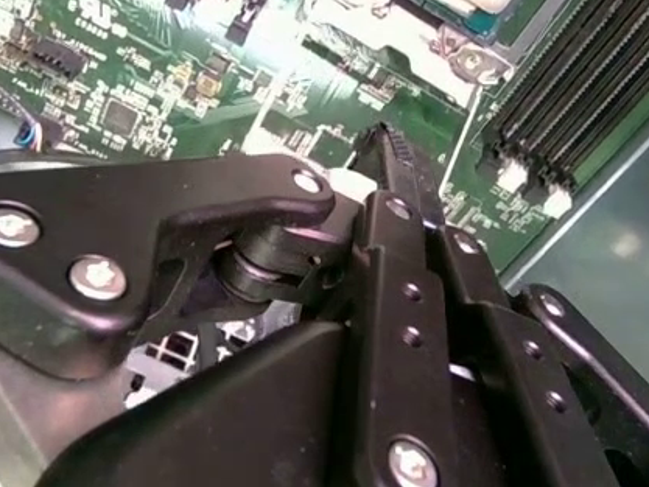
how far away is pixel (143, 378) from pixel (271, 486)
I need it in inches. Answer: 5.6
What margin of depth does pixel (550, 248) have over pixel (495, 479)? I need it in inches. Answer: 6.3
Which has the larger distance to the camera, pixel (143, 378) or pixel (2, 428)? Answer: pixel (143, 378)
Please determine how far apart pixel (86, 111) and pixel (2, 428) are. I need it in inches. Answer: 7.3
